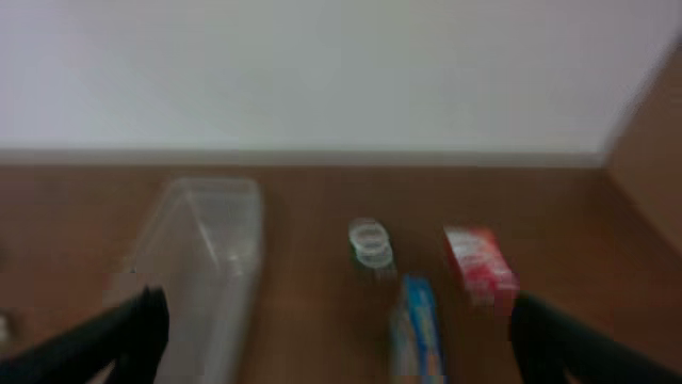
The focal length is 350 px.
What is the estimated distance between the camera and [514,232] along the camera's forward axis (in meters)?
0.563

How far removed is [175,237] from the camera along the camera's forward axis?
0.480 meters

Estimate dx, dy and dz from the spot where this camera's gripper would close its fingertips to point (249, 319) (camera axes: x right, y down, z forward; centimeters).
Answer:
(-11.5, 13.4, 35.6)

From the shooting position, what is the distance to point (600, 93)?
1.985ft

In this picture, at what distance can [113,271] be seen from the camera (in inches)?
19.76

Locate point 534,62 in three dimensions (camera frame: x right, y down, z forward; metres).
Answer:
(0.325, -0.212, 0.567)

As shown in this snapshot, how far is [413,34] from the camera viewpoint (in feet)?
1.766

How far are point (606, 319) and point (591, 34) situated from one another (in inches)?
16.72

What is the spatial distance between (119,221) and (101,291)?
0.133 m

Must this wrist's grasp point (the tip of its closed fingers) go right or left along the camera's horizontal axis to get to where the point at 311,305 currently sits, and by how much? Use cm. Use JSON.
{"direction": "left", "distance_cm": 3.5}

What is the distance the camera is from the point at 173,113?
2.111 feet

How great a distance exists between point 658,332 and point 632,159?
0.333 meters

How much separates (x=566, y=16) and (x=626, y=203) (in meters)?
0.346

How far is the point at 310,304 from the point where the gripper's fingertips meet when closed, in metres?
0.393

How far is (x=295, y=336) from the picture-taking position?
1.429 feet

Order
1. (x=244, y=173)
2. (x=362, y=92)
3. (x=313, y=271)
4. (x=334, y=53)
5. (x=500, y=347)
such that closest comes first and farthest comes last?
(x=500, y=347), (x=313, y=271), (x=334, y=53), (x=362, y=92), (x=244, y=173)

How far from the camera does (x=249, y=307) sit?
1.521 ft

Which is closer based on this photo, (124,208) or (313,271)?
(313,271)

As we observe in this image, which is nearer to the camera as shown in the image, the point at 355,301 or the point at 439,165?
the point at 355,301

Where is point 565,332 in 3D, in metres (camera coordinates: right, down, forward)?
(0.048, 0.030, 0.073)

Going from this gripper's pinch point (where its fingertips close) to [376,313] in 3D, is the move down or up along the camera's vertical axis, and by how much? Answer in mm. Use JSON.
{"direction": "down", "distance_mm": 128}

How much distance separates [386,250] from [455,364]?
169 mm

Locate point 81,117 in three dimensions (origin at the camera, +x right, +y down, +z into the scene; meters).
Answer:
(-0.488, -0.138, 0.652)

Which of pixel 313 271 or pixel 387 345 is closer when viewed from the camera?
pixel 387 345

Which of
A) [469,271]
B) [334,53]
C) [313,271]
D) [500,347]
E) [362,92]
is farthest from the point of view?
[362,92]

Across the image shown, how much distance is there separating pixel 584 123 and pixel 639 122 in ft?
0.277

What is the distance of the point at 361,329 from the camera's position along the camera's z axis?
1.454ft
